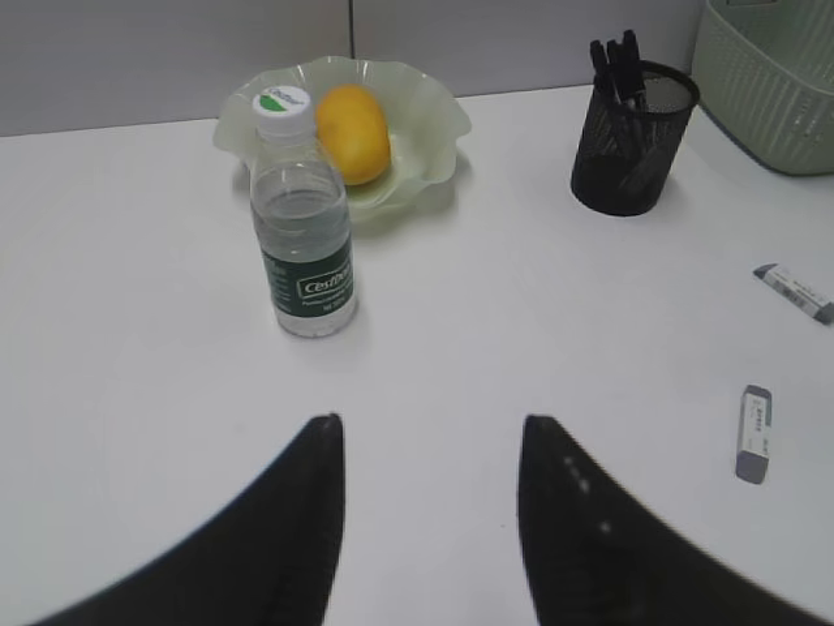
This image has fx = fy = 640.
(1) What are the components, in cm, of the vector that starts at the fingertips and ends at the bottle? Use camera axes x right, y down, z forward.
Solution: [-6.4, -6.9, 22.7]
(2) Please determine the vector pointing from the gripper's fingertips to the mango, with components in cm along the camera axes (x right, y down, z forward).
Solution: [-5.2, -15.8, 38.9]
